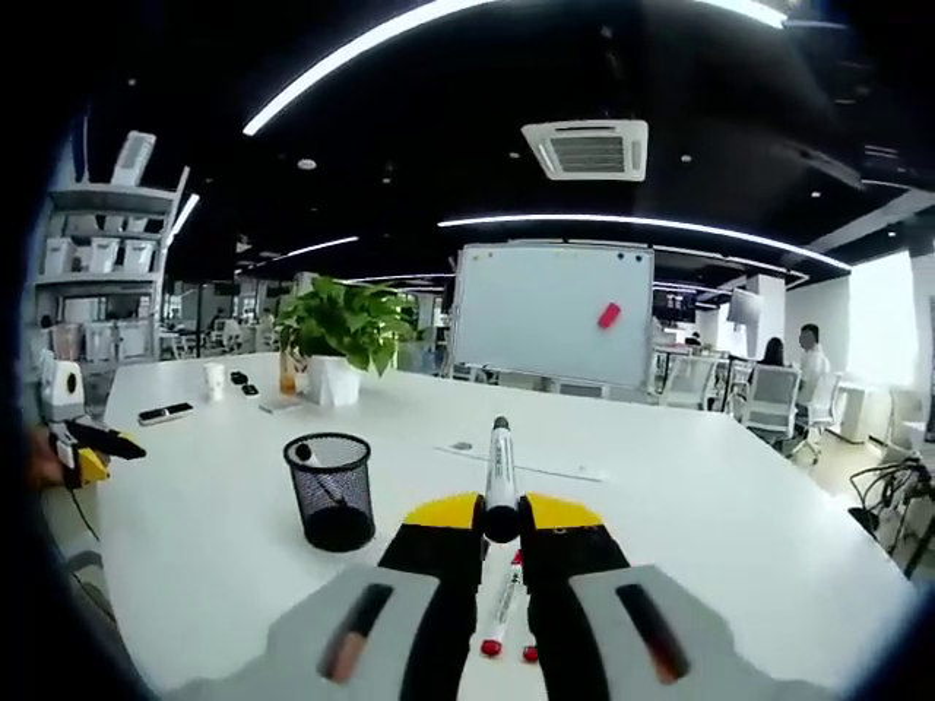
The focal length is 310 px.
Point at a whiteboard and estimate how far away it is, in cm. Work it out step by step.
Pixel: (551, 313)
Edges: (547, 376), (558, 242)
Span in pixels = √((558 − 547)² + (376 − 242)²) = 134 px
Real span ≈ 60.3 cm
Distance = focal length × real span / span in pixels = 310 × 60.3 / 134 = 139.5 cm
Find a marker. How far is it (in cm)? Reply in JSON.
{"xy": [500, 475], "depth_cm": 13.0}
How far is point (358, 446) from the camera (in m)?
0.29
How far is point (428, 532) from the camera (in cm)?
7.6
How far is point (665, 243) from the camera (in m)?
4.20
